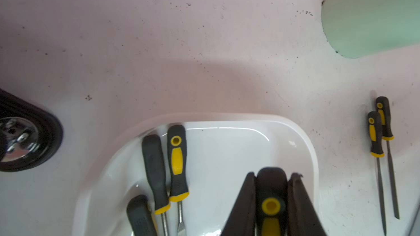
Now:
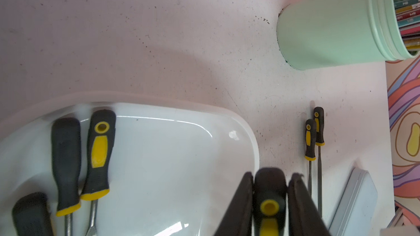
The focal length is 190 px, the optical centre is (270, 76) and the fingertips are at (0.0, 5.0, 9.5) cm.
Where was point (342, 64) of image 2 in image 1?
[407, 44]
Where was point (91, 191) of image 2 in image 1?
[176, 194]
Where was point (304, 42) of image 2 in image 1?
[355, 27]
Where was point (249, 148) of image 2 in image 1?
[305, 149]
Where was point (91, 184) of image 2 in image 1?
[175, 188]
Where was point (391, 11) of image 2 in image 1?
out of view
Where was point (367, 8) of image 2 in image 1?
out of view
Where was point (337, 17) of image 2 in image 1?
out of view
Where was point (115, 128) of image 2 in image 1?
[186, 140]
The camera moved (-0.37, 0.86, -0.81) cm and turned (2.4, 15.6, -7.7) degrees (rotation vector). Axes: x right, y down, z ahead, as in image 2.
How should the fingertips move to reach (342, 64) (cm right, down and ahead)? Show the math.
Match in image 1: (407, 44)
Lens distortion: small
With the camera's turn undone = (407, 44) rotated by (-2.4, -15.6, 7.7) degrees = (342, 69)
Shift in y = 69 - 64 = 5 px, too small to triangulate
Depth by eye ≈ 25.5 cm
Right of the camera = (x - centre x) · depth / focal length = (342 - 270) · 25.5 / 190 = 9.7 cm
Down from the camera = (y - centre y) · depth / focal length = (64 - 76) · 25.5 / 190 = -1.6 cm
From the fingertips = (right, down, depth) - fingertips = (9.7, -1.6, 25.5) - (0.0, 5.0, 9.5) = (9.7, -6.6, 16.0) cm
Between the fingers? no
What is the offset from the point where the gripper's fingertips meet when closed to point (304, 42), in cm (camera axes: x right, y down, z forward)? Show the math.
Match in image 1: (355, 27)
Lens distortion: small
With the camera's turn undone = (355, 27) rotated by (-2.4, -15.6, 7.7) degrees = (303, 46)
Shift in y = 46 - 42 = 4 px, too small to triangulate
Depth by eye ≈ 25.6 cm
Right of the camera ≈ 4.5 cm
Down from the camera ≈ -4.3 cm
From the fingertips = (right, down, depth) - fingertips = (4.5, -4.3, 25.6) - (0.0, 5.0, 9.5) = (4.5, -9.3, 16.1) cm
Between the fingers? no
